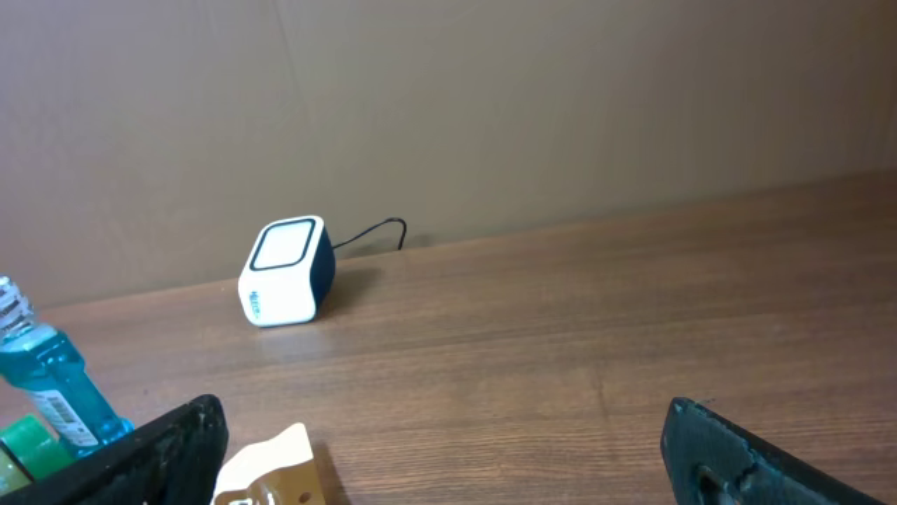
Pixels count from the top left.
Q1. Quick check: fingertips to the white cube-shaped scanner, along the approach axis, how far? I need it in inches. Tell me briefly.
A1. 14.5 inches from the fingertips.

Q2. Quick check: fingertips to the green-lidded jar, along the approach axis, how far? I need it in inches. Tell me briefly.
A2. 6.3 inches from the fingertips.

Q3. Please give the horizontal and the vertical move that line up the jaws with the green-lidded jar. I need it in inches. Tell me briefly.
A3. It needs 11.7 inches left and 7.8 inches down.

Q4. Which way must you shift to be aligned with the white cube-shaped scanner: left or right? Tell me briefly.
A4. Left!

